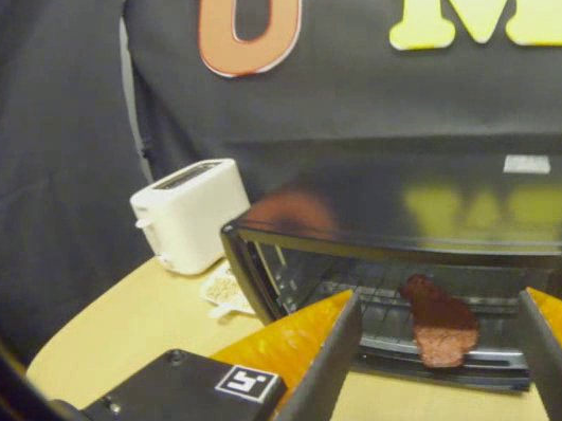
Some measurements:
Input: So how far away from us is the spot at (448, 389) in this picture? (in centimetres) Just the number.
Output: 26.4
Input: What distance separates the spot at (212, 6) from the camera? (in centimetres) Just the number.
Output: 66.9
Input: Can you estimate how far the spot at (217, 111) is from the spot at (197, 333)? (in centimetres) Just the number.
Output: 54.5
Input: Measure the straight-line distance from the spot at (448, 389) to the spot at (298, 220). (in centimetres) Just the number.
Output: 23.3
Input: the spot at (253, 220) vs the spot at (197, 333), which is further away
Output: spot at (197, 333)
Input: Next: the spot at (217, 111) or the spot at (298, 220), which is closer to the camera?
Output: spot at (298, 220)
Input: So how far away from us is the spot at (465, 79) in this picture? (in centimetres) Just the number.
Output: 46.6
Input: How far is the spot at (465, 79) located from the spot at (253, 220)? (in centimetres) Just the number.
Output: 44.4
